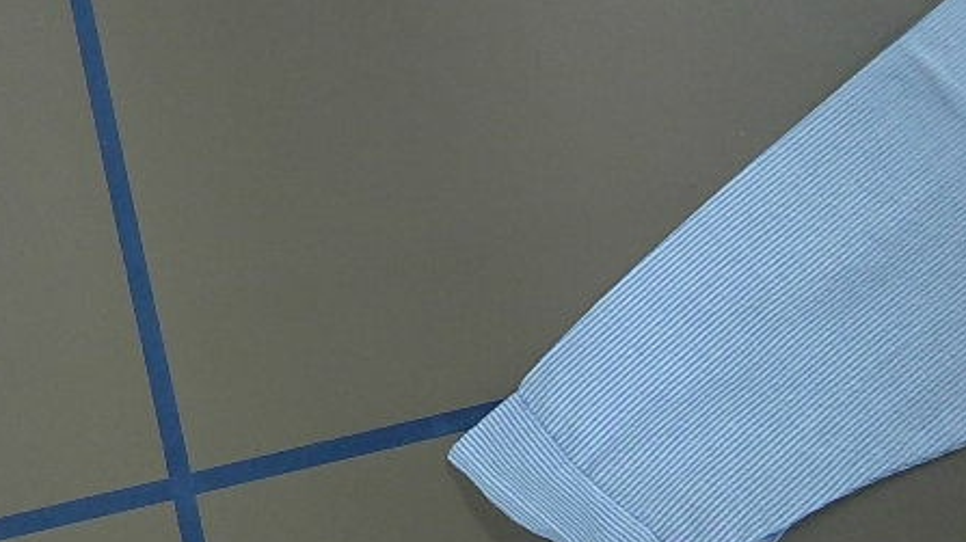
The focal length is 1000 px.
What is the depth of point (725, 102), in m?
0.462
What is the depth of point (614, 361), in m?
0.443
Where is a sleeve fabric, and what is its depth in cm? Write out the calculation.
Pixel: (830, 331)
Opposite edges: (733, 179), (960, 446)
Span in the image = √((960 − 733)² + (446 − 179)²) = 350 px
Physical span ≈ 15.1 cm
Depth = focal length × physical span / span in the image = 1000 × 15.1 / 350 = 43.1 cm
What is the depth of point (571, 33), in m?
0.468
